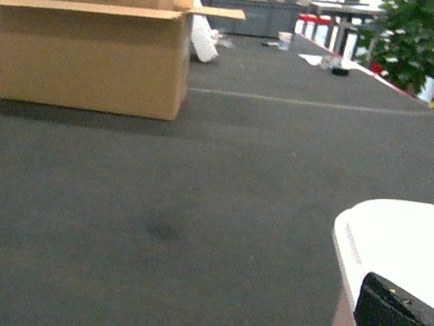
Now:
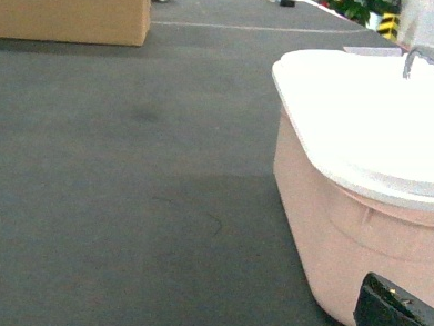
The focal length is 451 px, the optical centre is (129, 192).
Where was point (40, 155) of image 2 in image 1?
[19, 287]
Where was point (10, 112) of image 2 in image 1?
[2, 210]
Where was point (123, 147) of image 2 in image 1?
[127, 282]
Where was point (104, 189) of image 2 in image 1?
out of view
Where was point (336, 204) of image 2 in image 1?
out of view
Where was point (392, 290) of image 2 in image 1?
on the gripper
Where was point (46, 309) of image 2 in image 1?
out of view
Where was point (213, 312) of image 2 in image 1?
out of view
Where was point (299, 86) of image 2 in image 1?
hidden
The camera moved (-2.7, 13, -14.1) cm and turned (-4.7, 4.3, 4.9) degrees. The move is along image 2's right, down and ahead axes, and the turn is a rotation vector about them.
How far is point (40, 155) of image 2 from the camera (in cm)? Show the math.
In image 1: (19, 287)
Lens distortion: small
With the camera's turn undone = (19, 287) rotated by (4.7, -4.3, -4.9) degrees = (-9, 261)
Shift in y = 261 - 155 = 106 px
Pixels from centre = 261 - 192 = 69 px
Depth = (focal length * move down - pixels from centre * move ahead) / shift = (451 * 13 - 69 * (-14.1)) / 106 = (5863 - (-972.9)) / 106 = 6835.9 / 106 = 64.5 cm
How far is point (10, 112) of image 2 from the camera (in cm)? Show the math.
In image 1: (2, 210)
Lens distortion: small
With the camera's turn undone = (2, 210) rotated by (4.7, -4.3, -4.9) degrees = (-35, 186)
Shift in y = 186 - 112 = 74 px
Pixels from centre = 186 - 192 = -6 px
Depth = (focal length * move down - pixels from centre * move ahead) / shift = (451 * 13 - (-6) * (-14.1)) / 74 = (5863 - 84.6) / 74 = 5778.4 / 74 = 78.1 cm
